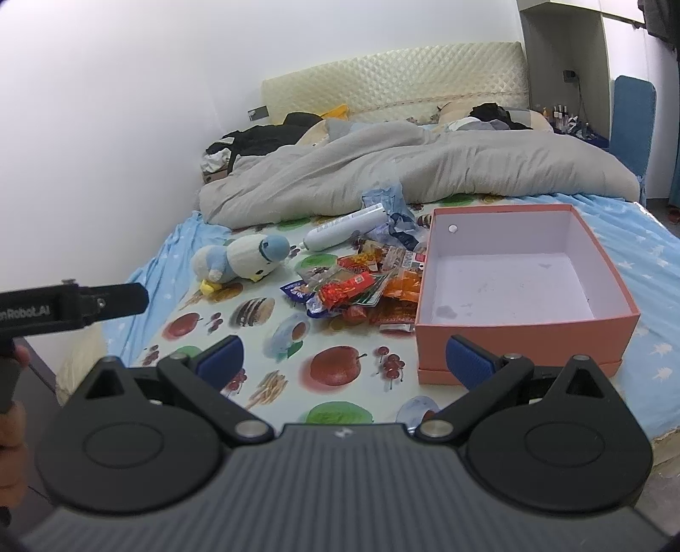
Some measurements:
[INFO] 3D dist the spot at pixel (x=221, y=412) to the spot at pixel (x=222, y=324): 25.3 inches
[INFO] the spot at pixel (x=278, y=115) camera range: 81.0 inches
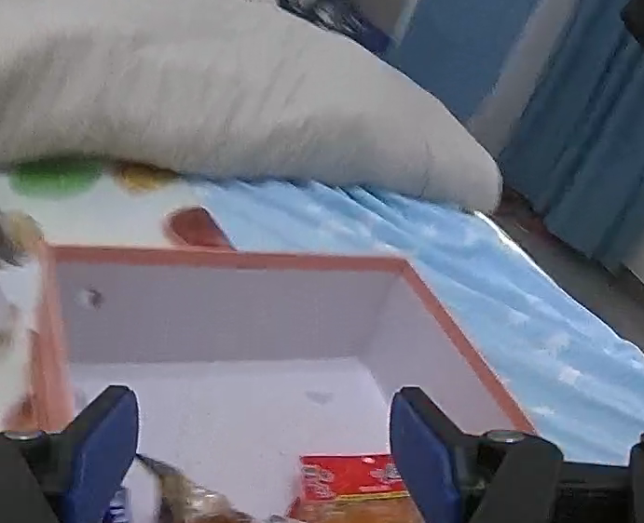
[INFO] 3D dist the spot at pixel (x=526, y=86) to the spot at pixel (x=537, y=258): 24.6 inches
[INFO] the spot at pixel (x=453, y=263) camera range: 33.4 inches
